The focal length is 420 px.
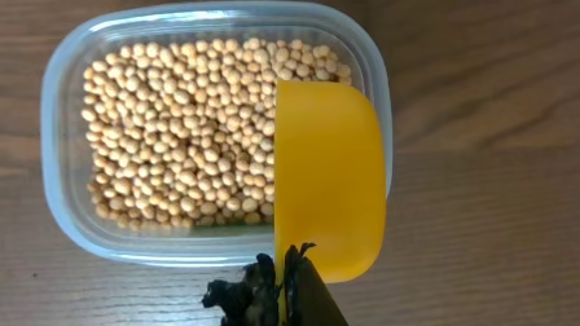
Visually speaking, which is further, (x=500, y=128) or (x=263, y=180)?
(x=500, y=128)

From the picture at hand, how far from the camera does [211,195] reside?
209mm

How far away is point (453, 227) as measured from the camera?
0.873ft

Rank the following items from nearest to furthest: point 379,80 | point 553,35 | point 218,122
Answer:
1. point 379,80
2. point 218,122
3. point 553,35

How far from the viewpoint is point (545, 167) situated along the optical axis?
0.873 feet

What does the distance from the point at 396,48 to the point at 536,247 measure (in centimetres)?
15.0

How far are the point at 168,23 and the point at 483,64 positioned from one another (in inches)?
7.51

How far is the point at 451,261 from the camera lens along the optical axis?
0.875ft

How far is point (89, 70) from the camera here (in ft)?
0.648

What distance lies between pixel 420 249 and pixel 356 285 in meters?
0.045

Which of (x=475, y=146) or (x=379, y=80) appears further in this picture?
(x=475, y=146)

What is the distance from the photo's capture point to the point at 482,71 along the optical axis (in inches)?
10.38

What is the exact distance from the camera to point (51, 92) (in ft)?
0.615

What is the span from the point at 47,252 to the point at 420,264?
0.235 meters

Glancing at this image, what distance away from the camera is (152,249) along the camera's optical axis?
0.195 m

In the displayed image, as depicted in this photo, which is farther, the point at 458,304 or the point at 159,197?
the point at 458,304

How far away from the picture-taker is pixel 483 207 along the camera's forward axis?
0.873 feet

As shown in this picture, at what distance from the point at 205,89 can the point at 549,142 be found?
0.695 ft

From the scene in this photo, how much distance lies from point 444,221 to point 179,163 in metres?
0.165

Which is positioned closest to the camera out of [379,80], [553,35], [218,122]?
[379,80]

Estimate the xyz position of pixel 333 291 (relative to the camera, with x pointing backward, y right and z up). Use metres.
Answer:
(-0.266, 0.026, -0.080)

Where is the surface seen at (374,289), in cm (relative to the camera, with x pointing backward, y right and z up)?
(-26.6, 5.2, -7.8)

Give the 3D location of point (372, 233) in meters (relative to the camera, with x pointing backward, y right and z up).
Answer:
(-0.116, 0.022, -0.019)
